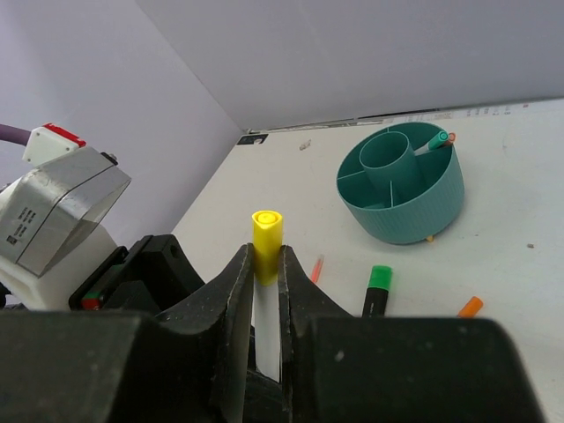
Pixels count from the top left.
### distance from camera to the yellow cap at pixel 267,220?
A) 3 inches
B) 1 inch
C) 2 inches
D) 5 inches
D

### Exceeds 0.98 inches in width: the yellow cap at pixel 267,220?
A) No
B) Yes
A

